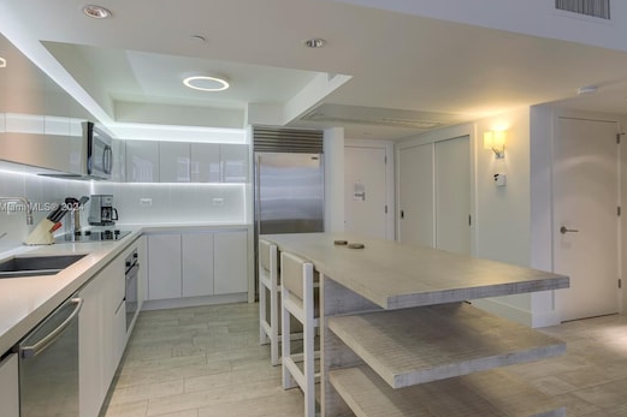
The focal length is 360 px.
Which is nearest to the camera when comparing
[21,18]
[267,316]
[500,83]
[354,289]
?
[354,289]

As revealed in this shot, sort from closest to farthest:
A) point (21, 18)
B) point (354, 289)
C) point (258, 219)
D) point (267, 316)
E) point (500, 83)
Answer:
point (354, 289), point (21, 18), point (500, 83), point (267, 316), point (258, 219)

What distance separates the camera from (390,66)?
2410mm

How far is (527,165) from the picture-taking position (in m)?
3.52

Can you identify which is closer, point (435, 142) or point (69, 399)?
point (69, 399)

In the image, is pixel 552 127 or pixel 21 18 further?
pixel 552 127

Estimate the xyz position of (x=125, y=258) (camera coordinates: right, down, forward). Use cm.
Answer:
(-154, 42, 300)

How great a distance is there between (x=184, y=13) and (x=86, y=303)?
1.50 metres

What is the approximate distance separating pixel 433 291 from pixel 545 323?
10.2 feet

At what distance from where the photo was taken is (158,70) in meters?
3.34

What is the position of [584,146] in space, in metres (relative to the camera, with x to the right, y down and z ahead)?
(2.86, -0.66, 3.84)

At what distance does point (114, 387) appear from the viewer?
2509mm

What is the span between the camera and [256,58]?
7.49 ft

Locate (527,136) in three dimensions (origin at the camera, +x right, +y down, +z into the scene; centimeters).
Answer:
(207, -70, 352)

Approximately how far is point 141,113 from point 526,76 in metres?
4.11

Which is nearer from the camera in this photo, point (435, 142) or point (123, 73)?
point (123, 73)

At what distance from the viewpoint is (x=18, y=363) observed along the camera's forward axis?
1.10 meters

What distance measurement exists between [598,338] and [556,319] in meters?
0.39

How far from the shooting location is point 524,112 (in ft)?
11.7

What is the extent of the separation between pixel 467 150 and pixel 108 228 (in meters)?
4.17

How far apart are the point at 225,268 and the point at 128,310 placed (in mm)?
1510

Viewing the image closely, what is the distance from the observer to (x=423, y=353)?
139 cm

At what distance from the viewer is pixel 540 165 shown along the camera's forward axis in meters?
3.55
